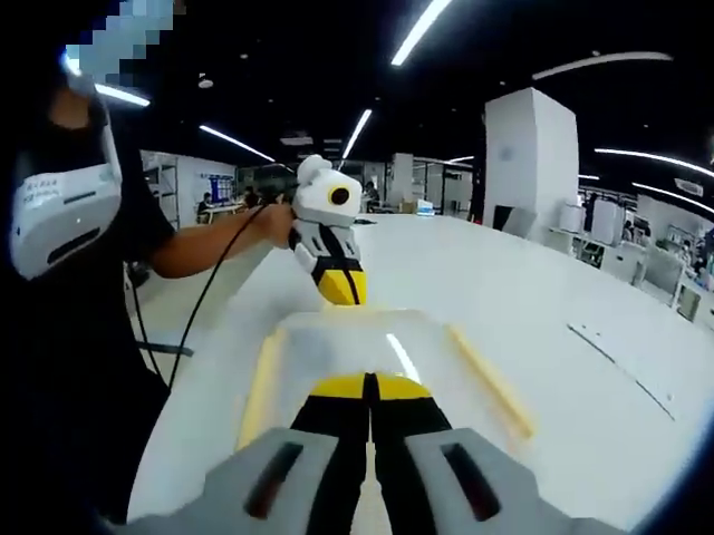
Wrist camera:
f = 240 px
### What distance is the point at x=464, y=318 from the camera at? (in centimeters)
Approximately 34.9cm.

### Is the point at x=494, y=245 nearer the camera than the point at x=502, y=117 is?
Yes

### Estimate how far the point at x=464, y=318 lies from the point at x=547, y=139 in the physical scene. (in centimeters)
Looks like 307.6cm.

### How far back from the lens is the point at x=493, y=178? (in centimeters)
Estimated at 289.7cm.

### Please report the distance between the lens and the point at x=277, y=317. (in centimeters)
Around 34.3cm.

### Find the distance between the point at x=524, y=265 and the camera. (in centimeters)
Roughly 62.7cm from the viewpoint.

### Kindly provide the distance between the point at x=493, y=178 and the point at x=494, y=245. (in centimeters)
270.6cm or so.

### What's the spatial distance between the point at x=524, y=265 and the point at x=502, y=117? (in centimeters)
Best guess: 314.2cm.

